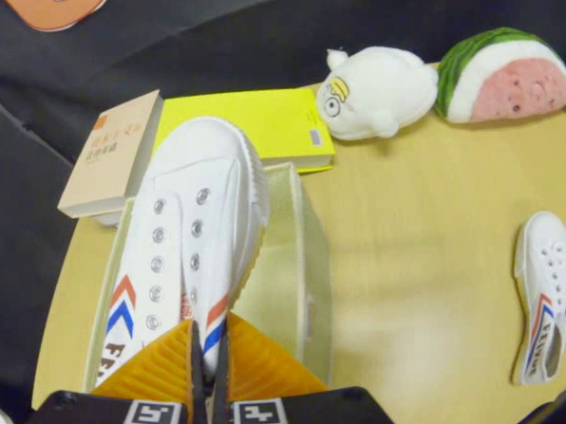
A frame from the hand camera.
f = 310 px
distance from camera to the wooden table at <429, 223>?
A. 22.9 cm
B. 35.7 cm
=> B. 35.7 cm
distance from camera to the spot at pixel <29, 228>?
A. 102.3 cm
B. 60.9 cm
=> B. 60.9 cm
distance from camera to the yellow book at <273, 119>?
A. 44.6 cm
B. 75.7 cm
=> A. 44.6 cm
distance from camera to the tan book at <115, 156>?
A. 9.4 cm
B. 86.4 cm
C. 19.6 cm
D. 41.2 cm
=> D. 41.2 cm
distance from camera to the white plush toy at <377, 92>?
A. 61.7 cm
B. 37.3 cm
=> B. 37.3 cm
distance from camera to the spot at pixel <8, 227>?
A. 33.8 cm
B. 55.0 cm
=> B. 55.0 cm
